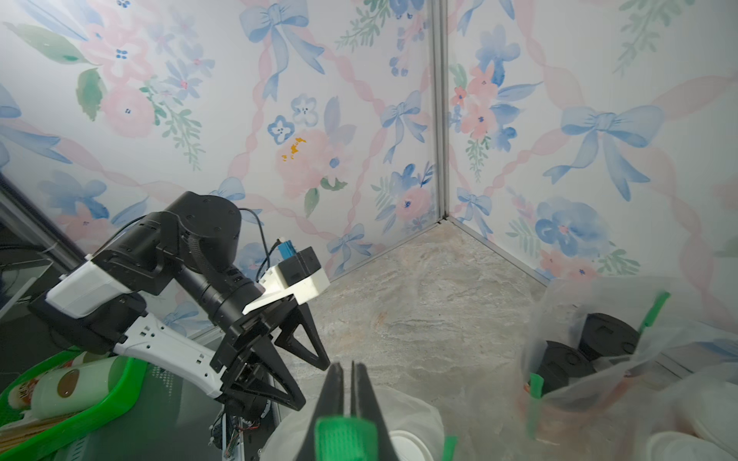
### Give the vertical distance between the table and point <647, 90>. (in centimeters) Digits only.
41.9

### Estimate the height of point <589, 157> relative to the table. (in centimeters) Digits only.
30.6

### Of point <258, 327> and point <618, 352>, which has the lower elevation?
point <618, 352>

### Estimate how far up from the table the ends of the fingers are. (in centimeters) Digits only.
50.3

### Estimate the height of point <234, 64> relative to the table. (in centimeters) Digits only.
58.7

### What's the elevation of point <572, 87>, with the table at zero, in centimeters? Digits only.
41.7

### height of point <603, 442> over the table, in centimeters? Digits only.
0.0

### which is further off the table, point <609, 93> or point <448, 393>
point <609, 93>

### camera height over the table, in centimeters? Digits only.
59.9

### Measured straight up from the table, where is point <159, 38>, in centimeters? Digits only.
65.7

